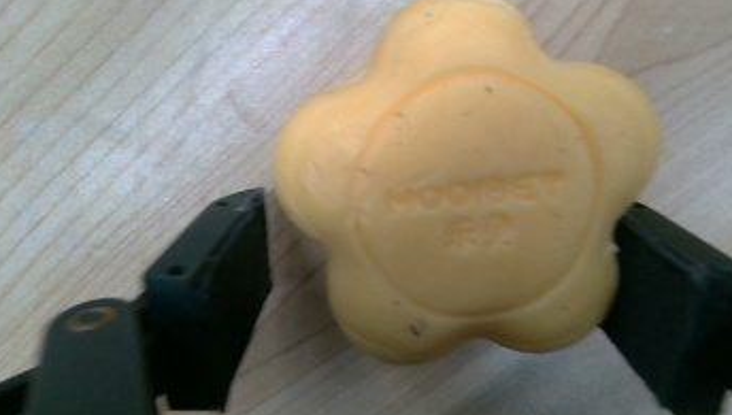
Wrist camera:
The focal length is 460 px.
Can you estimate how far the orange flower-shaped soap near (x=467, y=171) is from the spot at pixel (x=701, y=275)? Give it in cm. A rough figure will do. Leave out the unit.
3

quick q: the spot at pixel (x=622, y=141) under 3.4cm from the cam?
Nope

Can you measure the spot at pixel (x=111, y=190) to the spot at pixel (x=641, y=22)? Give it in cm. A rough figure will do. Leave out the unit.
12

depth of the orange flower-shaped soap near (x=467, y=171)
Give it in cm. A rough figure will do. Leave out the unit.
6

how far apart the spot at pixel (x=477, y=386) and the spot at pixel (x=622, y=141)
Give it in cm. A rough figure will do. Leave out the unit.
7

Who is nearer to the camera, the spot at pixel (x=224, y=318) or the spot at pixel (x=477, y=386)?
spot at pixel (x=224, y=318)

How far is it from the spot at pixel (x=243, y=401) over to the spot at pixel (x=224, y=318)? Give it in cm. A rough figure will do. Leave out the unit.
6

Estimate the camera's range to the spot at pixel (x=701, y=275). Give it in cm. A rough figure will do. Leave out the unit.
6

